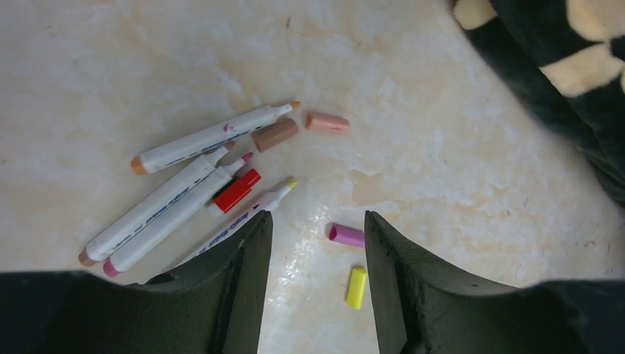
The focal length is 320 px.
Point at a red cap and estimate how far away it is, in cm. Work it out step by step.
Location: (228, 198)
Opposite edges: (219, 206), (258, 173)
Span in the image = sqrt((258 - 219)^2 + (206 - 173)^2) = 51 px
True span ≈ 3.3 cm
Depth = focal length * true span / span in the image = 320 * 3.3 / 51 = 20.7 cm
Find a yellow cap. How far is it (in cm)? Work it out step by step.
Location: (359, 272)
Opposite edges: (353, 307), (360, 267)
Span in the image = sqrt((360 - 353)^2 + (307 - 267)^2) = 41 px
True span ≈ 3.3 cm
Depth = focal length * true span / span in the image = 320 * 3.3 / 41 = 25.8 cm
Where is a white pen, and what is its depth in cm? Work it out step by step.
Location: (267, 202)
Opposite edges: (190, 254), (297, 182)
Span in the image = sqrt((297 - 190)^2 + (254 - 182)^2) = 129 px
True span ≈ 8.6 cm
Depth = focal length * true span / span in the image = 320 * 8.6 / 129 = 21.3 cm
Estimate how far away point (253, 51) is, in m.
0.209
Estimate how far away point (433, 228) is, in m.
0.283
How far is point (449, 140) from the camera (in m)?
0.278
